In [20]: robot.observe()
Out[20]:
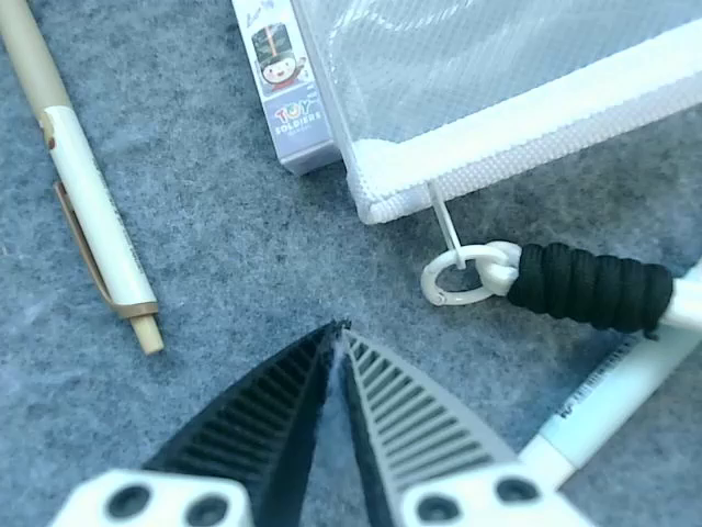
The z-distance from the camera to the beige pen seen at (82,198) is 0.144 m.
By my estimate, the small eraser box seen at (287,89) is 0.131 m from the camera.
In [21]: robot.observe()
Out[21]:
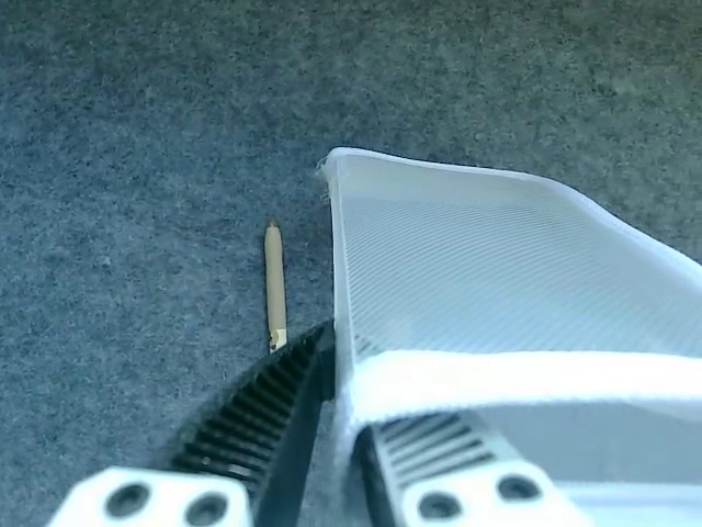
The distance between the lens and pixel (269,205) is 0.321 m.
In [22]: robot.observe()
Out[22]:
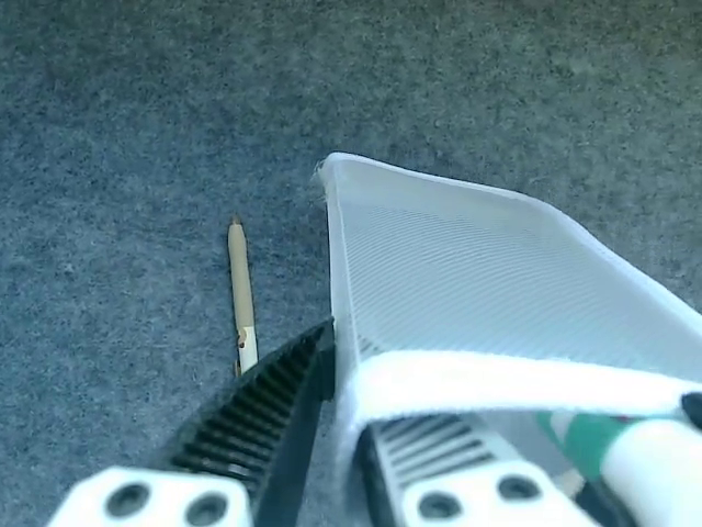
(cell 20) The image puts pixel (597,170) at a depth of 0.132 m.
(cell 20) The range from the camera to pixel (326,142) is 0.128 m.
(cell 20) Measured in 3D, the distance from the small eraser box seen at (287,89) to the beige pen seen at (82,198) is 0.068 m.
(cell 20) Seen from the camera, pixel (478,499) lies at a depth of 0.071 m.
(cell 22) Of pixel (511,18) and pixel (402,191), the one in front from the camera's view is pixel (402,191).
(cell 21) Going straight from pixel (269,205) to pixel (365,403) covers 0.241 m.
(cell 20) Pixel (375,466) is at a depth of 0.085 m.
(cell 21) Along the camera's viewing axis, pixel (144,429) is 0.303 m out.
